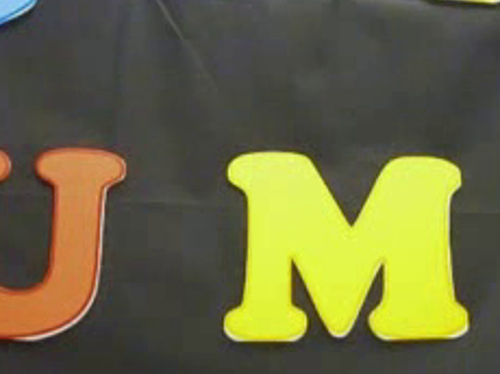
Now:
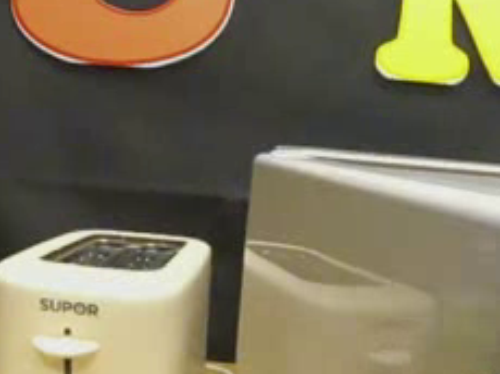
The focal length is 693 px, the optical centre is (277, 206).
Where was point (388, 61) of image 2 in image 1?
[235, 326]
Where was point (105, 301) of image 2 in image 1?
out of view
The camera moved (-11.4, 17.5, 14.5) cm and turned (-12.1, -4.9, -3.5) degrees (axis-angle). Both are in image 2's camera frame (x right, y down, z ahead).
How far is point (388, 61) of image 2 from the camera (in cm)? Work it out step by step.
In image 1: (235, 326)
Lens distortion: too large to triangulate
Depth ≈ 80.5 cm
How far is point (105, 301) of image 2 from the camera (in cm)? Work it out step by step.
In image 1: out of view, so can't triangulate
Depth ≈ 38.3 cm
